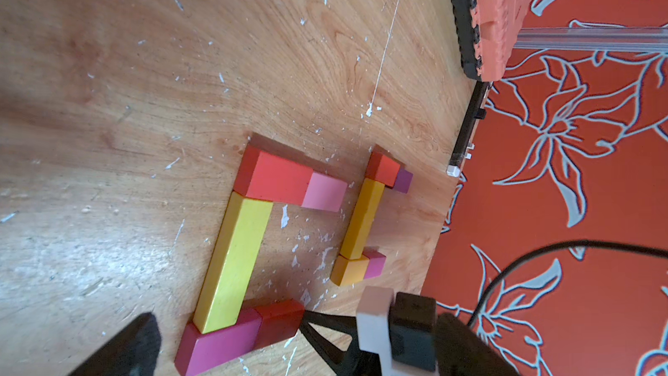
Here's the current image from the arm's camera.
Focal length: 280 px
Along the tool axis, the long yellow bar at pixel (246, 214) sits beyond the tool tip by 9.1 cm.
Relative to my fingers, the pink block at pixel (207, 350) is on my left.
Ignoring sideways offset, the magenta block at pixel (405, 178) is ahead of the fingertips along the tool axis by 27.4 cm.
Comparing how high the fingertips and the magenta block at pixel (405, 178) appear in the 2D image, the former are lower.
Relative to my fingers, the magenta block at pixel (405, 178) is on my right.
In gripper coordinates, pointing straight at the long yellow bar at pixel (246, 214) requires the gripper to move down.
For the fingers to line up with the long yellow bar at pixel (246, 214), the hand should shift 3.2 cm left.
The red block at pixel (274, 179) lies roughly 11.0 cm from the fingertips.
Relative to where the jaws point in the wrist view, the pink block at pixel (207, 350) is 10.2 cm down.
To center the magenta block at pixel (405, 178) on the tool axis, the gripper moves 15.2 cm right and 9.7 cm down.
